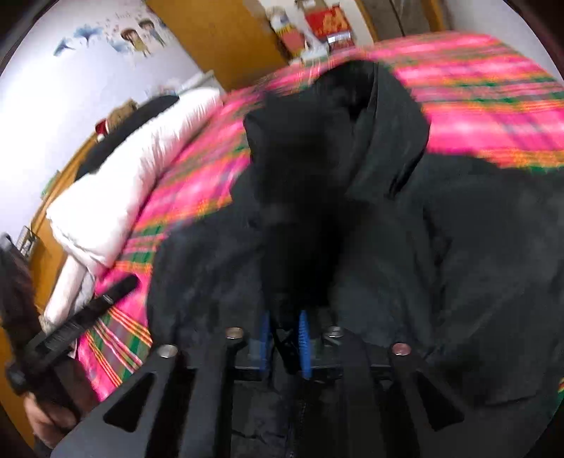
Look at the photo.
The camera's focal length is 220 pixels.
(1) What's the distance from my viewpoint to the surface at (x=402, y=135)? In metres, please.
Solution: roughly 0.169 m
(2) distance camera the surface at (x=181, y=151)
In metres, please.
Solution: roughly 0.766 m
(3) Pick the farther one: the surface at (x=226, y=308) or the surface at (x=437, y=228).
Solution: the surface at (x=226, y=308)
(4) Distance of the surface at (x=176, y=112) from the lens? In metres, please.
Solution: roughly 0.701 m
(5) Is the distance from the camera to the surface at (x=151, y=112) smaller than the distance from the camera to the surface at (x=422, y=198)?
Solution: no
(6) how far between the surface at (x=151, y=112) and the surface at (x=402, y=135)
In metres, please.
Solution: roughly 0.911 m
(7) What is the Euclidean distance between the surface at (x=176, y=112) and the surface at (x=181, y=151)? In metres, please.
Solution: roughly 0.176 m
